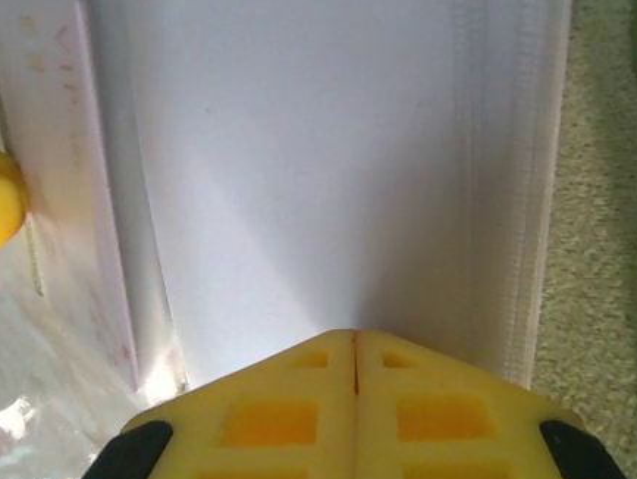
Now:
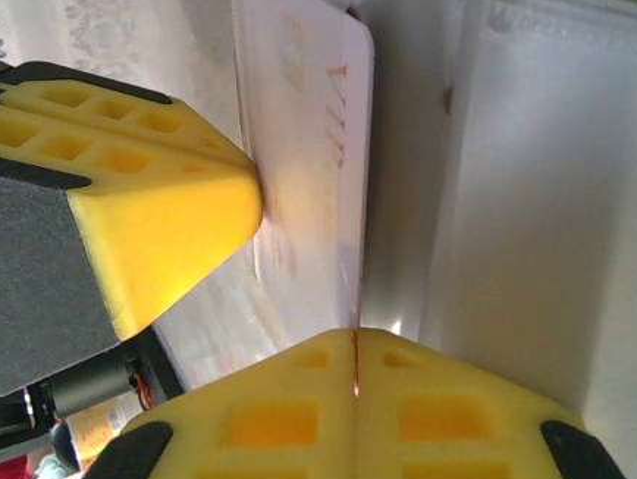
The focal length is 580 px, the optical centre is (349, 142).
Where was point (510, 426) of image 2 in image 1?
on the gripper
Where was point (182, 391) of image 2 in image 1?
out of view
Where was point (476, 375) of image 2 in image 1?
on the gripper
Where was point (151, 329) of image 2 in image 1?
out of view
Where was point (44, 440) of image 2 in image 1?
out of view
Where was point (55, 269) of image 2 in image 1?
out of view
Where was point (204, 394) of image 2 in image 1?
on the gripper
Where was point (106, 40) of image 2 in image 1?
out of view
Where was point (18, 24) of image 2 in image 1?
out of view
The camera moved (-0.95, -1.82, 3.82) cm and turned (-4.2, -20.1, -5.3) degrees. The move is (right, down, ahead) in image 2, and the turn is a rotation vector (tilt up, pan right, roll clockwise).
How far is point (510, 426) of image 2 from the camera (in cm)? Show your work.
Same point in image 1: it moves with the camera, so can't triangulate
Depth: about 6.3 cm
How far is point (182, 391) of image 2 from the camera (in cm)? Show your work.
Same point in image 1: out of view, so can't triangulate
Depth: about 34.9 cm
